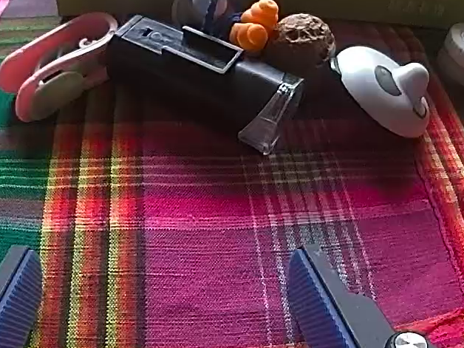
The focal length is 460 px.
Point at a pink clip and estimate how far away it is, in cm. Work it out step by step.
Position in the image: (47, 73)
Edges: (14, 94), (114, 32)
Size in the image = √((114 − 14)² + (94 − 32)²) = 118 px
Actual size ≈ 4.1 cm
Depth = focal length × actual size / size in the image = 460 × 4.1 / 118 = 16.0 cm
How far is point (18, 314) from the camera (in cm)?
9.7
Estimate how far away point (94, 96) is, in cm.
16.6
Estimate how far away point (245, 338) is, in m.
0.109
